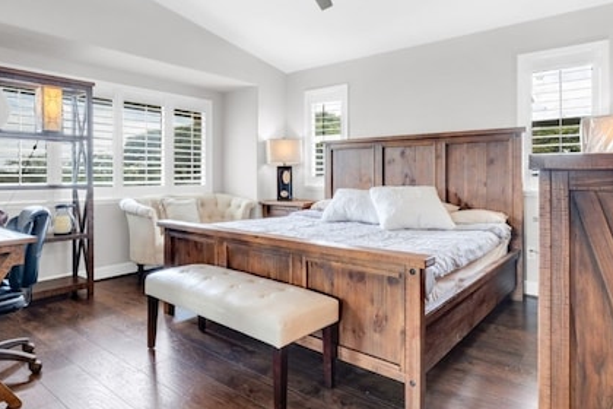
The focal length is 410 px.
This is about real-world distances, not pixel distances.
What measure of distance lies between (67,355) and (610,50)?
463 centimetres

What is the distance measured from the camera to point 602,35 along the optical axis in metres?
3.37

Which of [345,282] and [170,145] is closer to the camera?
[345,282]

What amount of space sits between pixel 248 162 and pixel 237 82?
103 centimetres

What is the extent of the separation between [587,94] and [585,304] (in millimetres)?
3246

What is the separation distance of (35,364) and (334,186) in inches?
135

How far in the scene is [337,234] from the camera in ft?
10.3

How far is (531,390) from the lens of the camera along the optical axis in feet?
7.20

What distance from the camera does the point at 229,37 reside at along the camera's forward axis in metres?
4.60

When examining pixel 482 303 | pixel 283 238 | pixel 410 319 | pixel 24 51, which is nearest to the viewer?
pixel 410 319

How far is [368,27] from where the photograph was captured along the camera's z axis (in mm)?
4096

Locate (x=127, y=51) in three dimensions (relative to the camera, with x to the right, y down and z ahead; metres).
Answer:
(-1.71, -1.46, 3.78)

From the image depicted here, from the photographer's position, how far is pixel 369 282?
6.98 feet

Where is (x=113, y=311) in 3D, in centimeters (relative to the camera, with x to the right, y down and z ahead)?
(-160, 88, 340)

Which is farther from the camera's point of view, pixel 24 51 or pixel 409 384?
pixel 24 51

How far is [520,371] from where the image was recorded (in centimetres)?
241

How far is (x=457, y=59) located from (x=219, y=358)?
353cm

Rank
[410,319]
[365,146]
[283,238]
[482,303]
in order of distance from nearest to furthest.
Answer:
[410,319] < [283,238] < [482,303] < [365,146]

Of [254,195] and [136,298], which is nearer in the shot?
[136,298]

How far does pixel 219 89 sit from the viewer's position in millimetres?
5370

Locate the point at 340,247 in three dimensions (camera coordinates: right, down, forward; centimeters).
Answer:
(18, 23, 220)

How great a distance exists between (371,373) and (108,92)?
3.96m

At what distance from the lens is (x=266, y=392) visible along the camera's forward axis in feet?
7.11
